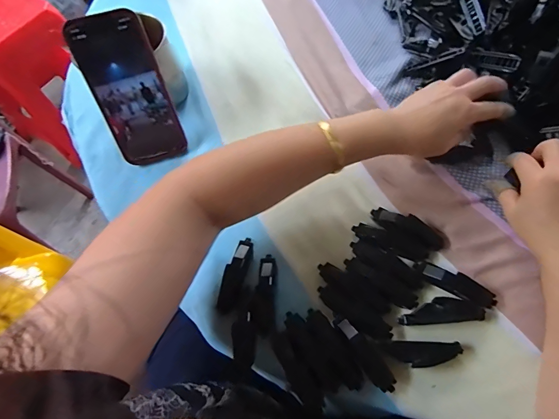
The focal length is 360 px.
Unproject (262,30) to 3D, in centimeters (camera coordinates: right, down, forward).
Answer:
(-2.3, -26.8, 53.8)

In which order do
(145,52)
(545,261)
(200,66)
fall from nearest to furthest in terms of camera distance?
(545,261) → (145,52) → (200,66)

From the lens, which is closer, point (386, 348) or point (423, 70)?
point (386, 348)

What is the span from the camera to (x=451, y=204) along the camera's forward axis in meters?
0.387

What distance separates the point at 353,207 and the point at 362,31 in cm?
31.6

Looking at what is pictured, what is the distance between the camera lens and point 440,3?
0.497m

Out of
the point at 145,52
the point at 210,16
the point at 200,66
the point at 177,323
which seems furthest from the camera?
the point at 210,16

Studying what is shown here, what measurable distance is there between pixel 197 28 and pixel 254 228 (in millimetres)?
373

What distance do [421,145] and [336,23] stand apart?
1.051ft

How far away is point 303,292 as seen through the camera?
0.360 metres

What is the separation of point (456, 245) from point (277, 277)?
7.54 inches

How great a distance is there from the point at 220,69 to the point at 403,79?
10.26 inches

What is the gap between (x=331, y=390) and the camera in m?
0.317

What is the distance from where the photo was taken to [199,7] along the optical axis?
0.606 m

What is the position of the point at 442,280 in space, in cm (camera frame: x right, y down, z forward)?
(16.1, 7.1, 33.7)

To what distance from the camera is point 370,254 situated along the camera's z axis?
36.6 centimetres

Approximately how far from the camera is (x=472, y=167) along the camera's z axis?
0.408 meters

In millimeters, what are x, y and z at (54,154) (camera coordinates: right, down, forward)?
(-987, -245, 1674)

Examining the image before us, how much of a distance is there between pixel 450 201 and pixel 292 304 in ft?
0.695

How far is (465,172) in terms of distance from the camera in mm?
406

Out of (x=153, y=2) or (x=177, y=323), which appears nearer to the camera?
(x=177, y=323)

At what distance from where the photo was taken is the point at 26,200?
5.674ft

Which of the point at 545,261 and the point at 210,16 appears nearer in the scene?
the point at 545,261
